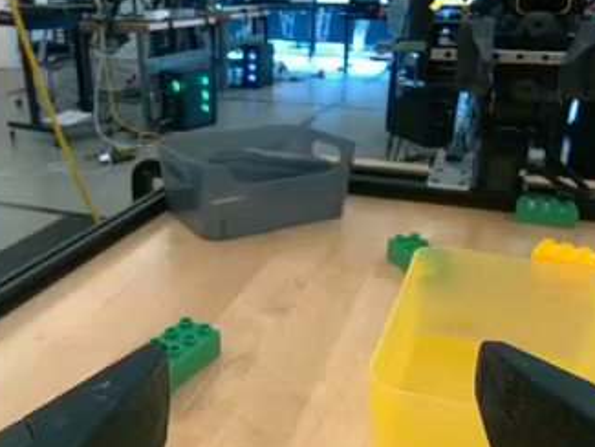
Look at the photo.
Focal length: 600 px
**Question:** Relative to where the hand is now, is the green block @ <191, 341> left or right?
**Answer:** left

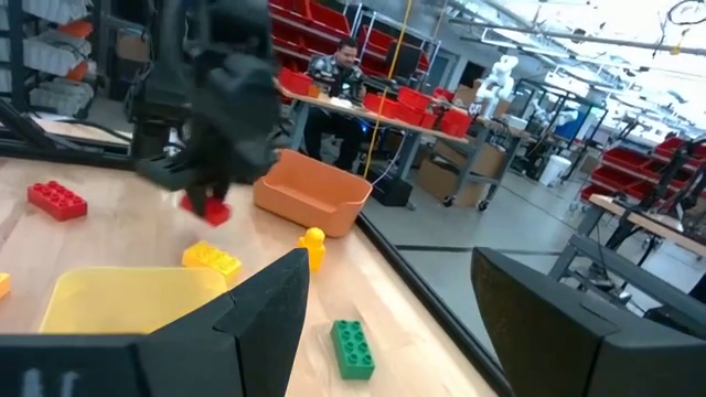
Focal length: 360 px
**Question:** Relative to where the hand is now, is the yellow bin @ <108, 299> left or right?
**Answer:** left

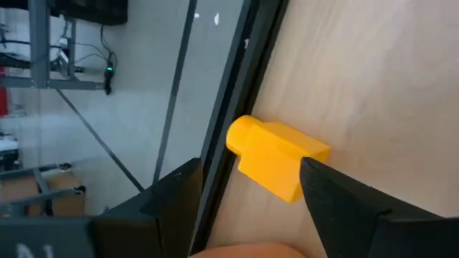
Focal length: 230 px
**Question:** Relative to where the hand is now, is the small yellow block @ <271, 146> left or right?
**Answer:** right

